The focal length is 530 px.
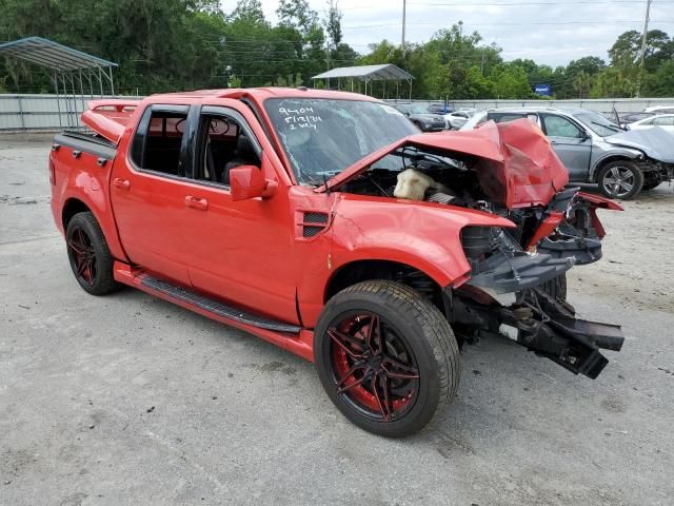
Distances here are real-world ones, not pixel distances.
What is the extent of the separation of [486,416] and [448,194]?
1.35 meters

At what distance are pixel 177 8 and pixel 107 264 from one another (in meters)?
39.1

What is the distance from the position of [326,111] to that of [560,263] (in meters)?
1.91

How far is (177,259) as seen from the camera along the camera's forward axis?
4008 mm

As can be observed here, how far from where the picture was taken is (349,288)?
2961 millimetres

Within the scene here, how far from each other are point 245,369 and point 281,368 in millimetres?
250

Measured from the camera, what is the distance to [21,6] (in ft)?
106

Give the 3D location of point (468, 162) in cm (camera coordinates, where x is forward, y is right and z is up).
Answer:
(322, 80, 55)

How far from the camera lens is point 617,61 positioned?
67.4 metres

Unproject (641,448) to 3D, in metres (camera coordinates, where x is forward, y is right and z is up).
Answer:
(2.86, 1.66, -1.06)

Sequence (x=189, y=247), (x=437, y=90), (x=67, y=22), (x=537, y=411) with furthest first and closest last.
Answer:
(x=437, y=90) > (x=67, y=22) > (x=189, y=247) > (x=537, y=411)

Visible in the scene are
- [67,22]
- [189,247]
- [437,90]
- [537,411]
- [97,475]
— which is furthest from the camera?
[437,90]

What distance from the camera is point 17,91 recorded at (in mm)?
35750

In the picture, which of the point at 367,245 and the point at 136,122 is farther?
the point at 136,122

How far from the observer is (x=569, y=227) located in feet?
12.2

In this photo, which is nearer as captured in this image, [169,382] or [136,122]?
[169,382]

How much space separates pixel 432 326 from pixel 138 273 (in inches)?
114

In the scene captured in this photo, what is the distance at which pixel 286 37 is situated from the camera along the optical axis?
73312mm

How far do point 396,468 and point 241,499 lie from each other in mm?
785

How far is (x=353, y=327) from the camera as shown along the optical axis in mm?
2998

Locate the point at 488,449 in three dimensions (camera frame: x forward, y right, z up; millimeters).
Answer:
(2855, 819, -1065)

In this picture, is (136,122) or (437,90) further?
(437,90)

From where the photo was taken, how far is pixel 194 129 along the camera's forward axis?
12.4ft
